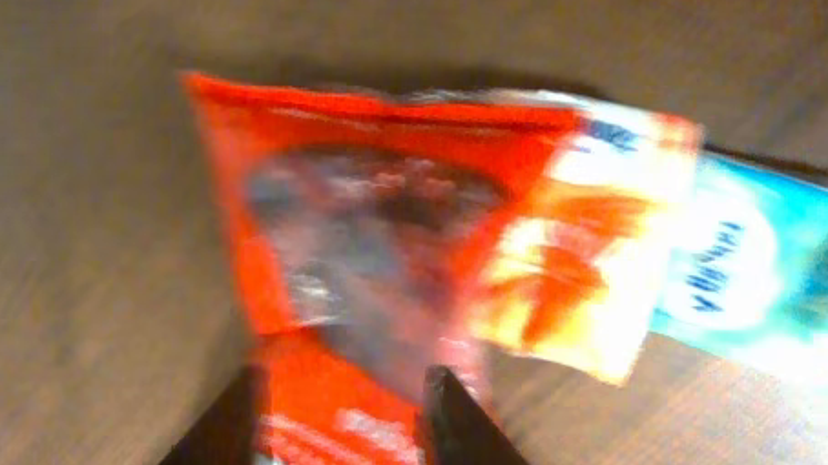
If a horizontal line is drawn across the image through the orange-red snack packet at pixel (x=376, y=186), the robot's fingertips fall below it.
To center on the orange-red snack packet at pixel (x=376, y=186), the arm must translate right.
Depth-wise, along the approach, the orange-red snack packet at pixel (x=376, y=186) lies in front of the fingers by 100 mm.
